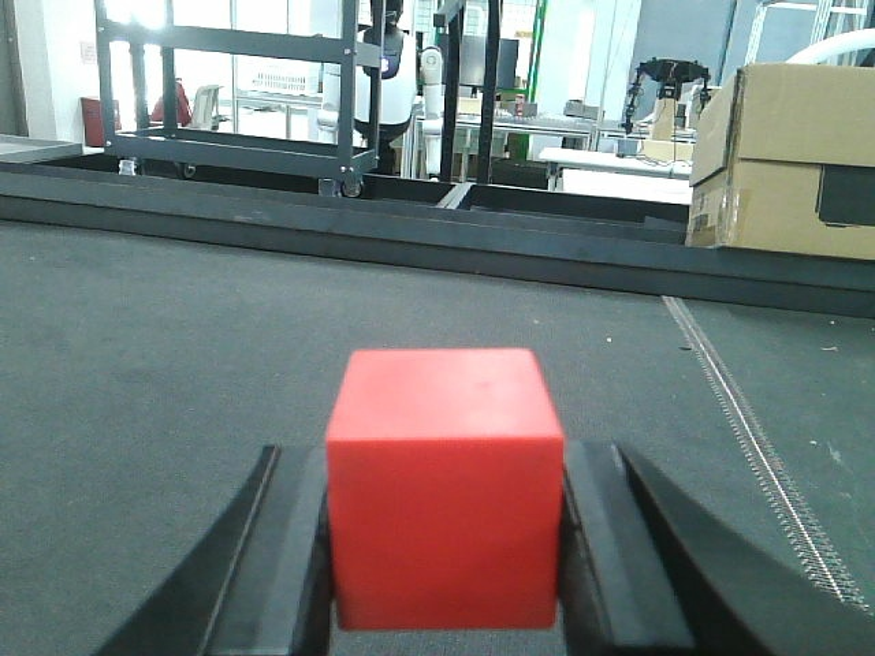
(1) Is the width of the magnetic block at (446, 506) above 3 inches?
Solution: Nope.
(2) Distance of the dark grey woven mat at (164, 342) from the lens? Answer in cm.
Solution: About 70.9 centimetres.
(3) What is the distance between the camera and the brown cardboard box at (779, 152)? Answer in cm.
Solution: About 88.8 centimetres.
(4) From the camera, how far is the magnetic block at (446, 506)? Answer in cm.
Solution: About 9.4 centimetres.
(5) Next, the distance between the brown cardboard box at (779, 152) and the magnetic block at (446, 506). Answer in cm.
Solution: About 93.8 centimetres.
